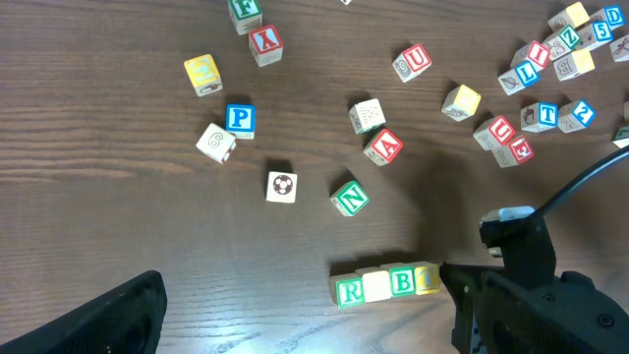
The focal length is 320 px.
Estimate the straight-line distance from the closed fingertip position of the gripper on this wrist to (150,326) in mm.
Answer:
47

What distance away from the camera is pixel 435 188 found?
16.01 inches

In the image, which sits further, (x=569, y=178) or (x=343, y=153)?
(x=569, y=178)

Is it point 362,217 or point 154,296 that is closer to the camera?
point 154,296

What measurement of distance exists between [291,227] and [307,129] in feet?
0.387

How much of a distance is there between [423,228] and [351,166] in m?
0.119

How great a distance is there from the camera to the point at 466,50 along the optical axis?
1.449 ft

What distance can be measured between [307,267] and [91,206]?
0.238 meters

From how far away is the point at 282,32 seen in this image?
15.54 inches

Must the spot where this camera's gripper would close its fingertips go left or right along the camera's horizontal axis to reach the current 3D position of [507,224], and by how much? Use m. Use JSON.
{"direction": "right", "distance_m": 0.161}

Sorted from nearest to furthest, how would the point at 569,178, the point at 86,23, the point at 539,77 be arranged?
the point at 86,23
the point at 539,77
the point at 569,178

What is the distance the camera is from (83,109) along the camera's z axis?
34.1 centimetres

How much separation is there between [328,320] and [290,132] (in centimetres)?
22.1

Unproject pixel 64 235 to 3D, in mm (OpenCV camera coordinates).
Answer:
(-258, 59, 322)

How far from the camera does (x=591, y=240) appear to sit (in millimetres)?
442

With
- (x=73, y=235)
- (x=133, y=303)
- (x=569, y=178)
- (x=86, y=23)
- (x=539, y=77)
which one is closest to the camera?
(x=133, y=303)

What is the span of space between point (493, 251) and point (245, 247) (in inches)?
9.73

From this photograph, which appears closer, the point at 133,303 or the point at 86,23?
the point at 133,303

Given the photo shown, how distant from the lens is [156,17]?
0.368m

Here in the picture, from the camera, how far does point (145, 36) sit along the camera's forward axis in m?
0.363

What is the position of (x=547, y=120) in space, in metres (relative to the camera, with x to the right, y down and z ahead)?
(0.303, -0.075, 0.415)

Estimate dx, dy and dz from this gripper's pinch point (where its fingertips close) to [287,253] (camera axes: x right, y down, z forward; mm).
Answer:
(-32, 52, 267)

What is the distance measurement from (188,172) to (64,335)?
30.9 centimetres

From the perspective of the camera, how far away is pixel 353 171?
15.30 inches

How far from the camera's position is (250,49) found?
15.12 inches

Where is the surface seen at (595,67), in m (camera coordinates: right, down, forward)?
(0.424, -0.168, 0.482)

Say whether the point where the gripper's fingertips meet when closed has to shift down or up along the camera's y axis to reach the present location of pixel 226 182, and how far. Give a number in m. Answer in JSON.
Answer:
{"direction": "up", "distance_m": 0.028}
